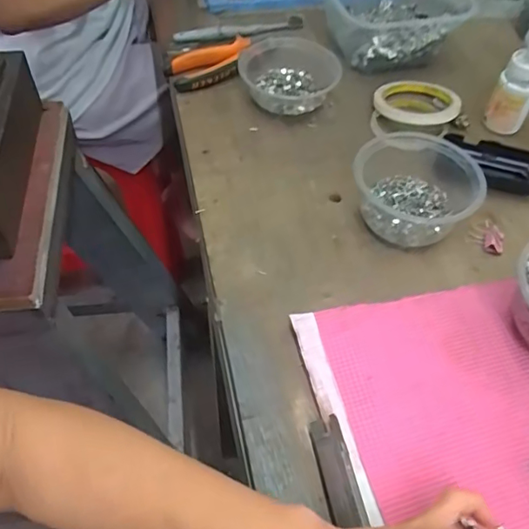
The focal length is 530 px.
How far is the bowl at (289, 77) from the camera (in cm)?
61.9
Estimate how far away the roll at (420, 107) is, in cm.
62.0
